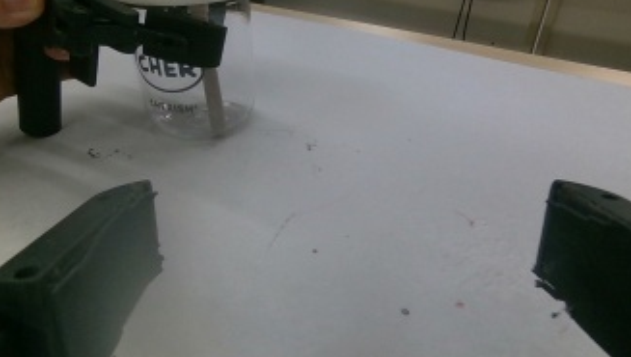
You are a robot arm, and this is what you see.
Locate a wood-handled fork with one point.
not in frame

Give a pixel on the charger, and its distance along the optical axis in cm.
not in frame

